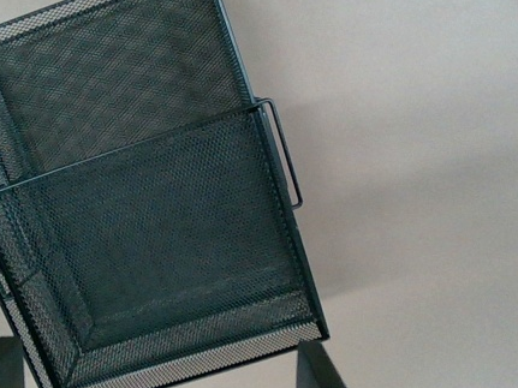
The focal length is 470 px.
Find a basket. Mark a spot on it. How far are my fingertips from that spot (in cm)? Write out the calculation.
Where the fingertips would meet: pixel (164, 351), depth ≈ 16.4 cm
Basket: pixel (129, 225), depth ≈ 50.5 cm
Ahead = object depth - fingertip depth = 50.5 - 16.4 = 34.1 cm
Right of the fingertips ≈ -6.1 cm
Down from the fingertips ≈ -1.3 cm
Distance = √(ahead² + right² + down²) = √(34.1² + (-6.1)² + (-1.3)²) = 34.7 cm
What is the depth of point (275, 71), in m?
0.477
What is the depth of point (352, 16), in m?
0.465
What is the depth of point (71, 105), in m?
0.487
